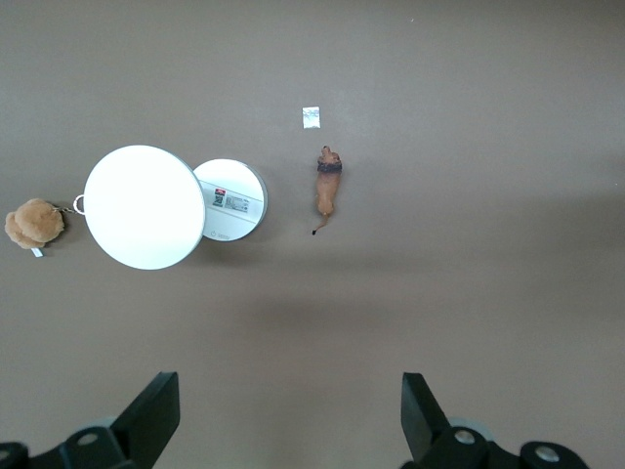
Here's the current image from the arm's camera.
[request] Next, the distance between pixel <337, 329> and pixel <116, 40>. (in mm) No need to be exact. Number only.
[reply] 537
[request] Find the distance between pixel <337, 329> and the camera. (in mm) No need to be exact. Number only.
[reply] 601
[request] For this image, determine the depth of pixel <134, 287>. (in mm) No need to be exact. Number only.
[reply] 595
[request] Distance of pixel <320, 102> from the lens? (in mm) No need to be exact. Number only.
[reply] 545
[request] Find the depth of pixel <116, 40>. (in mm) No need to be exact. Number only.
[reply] 534
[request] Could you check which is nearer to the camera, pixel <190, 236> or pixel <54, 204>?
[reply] pixel <190, 236>
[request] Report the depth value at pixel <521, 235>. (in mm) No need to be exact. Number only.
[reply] 572
